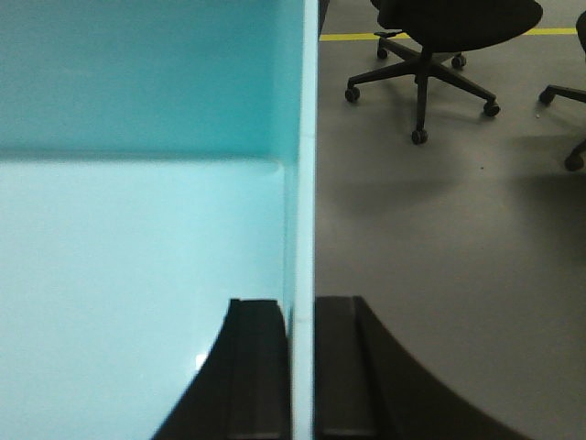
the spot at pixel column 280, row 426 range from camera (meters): 0.073
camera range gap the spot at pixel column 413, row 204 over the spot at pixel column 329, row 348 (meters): 1.470
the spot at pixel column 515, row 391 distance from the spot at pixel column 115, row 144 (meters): 1.247
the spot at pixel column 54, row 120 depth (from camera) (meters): 0.223
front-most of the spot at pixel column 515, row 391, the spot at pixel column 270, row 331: spot at pixel column 270, row 331
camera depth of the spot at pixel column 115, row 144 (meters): 0.224
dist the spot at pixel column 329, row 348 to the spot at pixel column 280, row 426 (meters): 0.020
